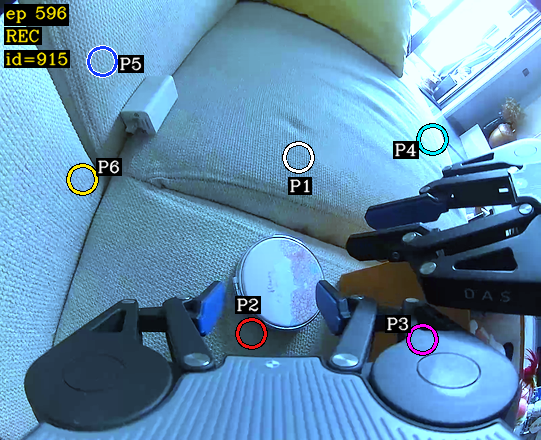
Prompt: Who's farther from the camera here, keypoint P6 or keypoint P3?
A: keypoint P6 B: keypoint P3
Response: A

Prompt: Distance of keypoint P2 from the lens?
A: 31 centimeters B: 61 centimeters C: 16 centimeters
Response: C

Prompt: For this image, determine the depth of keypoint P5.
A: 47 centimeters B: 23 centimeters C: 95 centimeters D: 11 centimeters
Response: D

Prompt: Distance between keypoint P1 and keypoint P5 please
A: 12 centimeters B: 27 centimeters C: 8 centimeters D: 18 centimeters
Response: D

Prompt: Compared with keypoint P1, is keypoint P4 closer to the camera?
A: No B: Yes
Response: A

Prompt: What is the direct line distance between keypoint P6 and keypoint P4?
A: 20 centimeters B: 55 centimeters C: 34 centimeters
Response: B

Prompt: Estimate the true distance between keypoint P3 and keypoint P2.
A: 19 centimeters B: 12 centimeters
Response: B

